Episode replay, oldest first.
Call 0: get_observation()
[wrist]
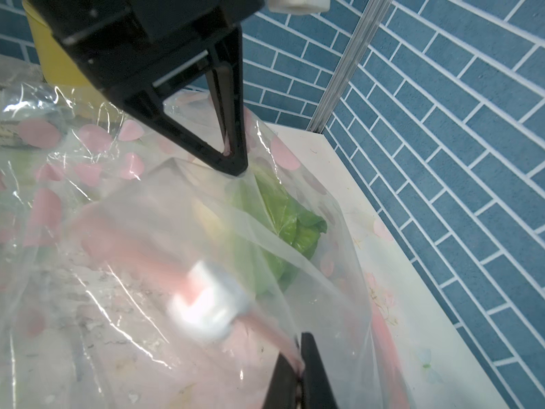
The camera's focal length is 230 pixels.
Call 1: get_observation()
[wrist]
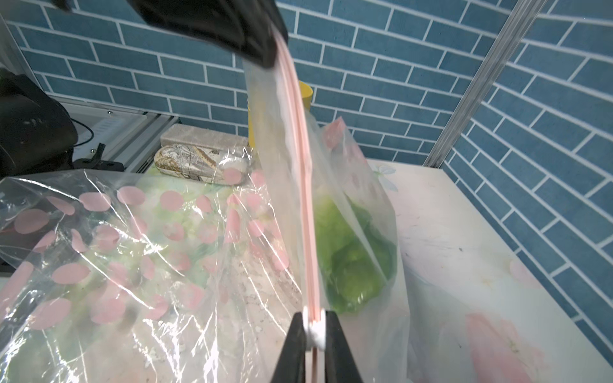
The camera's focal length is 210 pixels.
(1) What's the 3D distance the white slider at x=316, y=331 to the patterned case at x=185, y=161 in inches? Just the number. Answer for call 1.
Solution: 15.3
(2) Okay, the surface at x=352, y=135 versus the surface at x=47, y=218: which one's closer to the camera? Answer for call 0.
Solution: surface at x=47, y=218
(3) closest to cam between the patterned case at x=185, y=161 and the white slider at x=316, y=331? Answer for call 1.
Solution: white slider
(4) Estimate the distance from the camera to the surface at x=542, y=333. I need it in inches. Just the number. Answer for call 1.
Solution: 12.6
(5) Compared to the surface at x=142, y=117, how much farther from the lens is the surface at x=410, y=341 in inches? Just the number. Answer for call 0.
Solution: 8.0
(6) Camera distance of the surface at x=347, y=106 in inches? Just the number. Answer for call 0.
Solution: 23.2
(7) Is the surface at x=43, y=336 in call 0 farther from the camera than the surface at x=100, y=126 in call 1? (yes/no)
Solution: No
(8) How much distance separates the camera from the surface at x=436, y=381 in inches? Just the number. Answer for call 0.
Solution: 11.3
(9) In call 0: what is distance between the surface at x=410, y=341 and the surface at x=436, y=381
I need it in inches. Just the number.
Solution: 2.0
